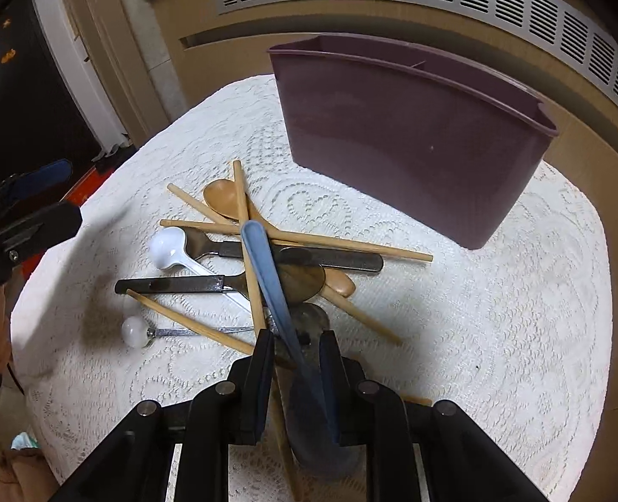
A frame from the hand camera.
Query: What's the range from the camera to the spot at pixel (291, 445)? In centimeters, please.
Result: 10.4 centimeters.
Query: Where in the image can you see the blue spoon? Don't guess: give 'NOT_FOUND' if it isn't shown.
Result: (268, 275)
